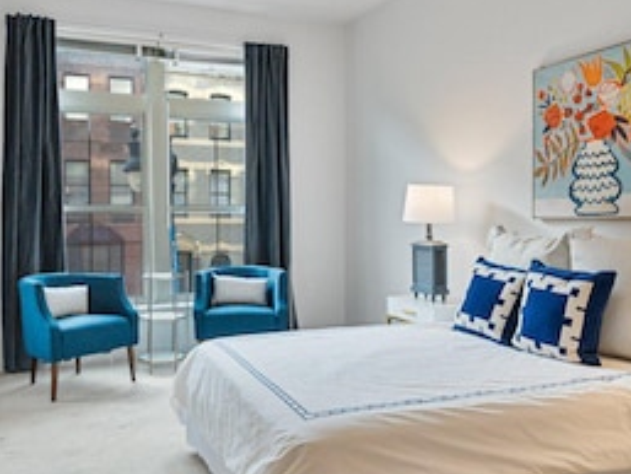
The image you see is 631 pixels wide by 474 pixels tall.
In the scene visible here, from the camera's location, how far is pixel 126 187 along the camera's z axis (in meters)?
5.37

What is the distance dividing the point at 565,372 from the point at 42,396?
3.22m

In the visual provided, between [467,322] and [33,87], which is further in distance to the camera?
[33,87]

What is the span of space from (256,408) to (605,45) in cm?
256

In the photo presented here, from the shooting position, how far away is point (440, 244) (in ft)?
14.1

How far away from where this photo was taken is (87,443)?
3.38 metres

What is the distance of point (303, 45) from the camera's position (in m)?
5.86

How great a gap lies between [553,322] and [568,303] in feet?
0.34

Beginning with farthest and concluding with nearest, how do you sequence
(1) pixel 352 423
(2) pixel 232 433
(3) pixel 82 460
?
(3) pixel 82 460 → (2) pixel 232 433 → (1) pixel 352 423

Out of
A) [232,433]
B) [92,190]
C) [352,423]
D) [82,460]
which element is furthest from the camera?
[92,190]

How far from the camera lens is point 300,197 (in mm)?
5880

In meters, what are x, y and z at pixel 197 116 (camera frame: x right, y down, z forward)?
(-1.04, -1.06, 5.59)

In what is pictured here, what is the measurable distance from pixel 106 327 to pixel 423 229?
242 cm

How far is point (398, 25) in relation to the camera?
5197 millimetres

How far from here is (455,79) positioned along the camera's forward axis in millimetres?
4518

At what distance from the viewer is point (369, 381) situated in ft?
8.11

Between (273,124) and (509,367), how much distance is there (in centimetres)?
356

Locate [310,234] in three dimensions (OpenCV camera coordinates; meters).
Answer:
(-0.06, -0.03, 5.92)

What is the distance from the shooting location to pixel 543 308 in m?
2.86

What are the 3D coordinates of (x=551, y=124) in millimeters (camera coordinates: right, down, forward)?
(1315, -642, 3673)

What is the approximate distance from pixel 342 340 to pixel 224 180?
2.89 m

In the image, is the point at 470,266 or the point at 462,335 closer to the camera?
the point at 462,335
